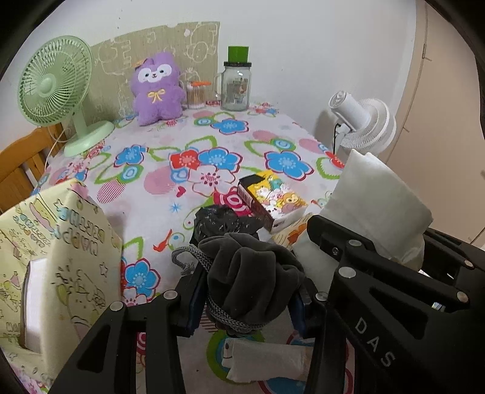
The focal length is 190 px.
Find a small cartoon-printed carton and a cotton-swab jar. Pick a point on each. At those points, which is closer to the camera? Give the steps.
Small cartoon-printed carton: pixel (273, 197), depth ≈ 20.3 cm
Cotton-swab jar: pixel (197, 94), depth ≈ 43.1 cm
Depths: 20.3 < 43.1
Closer: small cartoon-printed carton
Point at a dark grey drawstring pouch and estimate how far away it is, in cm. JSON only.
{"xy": [255, 279], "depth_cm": 8.0}
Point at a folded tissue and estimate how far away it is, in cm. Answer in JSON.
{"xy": [264, 361], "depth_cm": 10.3}
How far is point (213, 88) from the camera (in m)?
0.498
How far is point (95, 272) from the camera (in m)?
0.104
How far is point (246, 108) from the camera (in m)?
0.452
